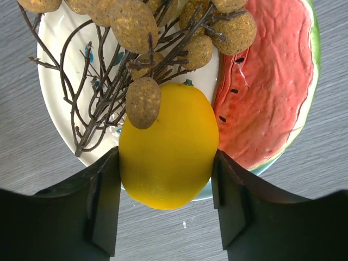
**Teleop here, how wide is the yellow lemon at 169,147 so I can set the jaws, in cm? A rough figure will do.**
~6 cm

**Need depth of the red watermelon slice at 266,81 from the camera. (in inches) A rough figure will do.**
~5 in

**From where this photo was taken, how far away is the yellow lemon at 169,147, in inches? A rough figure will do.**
~4 in

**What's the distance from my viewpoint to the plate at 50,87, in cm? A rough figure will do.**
~17 cm

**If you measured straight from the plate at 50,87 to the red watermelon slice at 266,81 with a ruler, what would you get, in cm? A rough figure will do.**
~16 cm

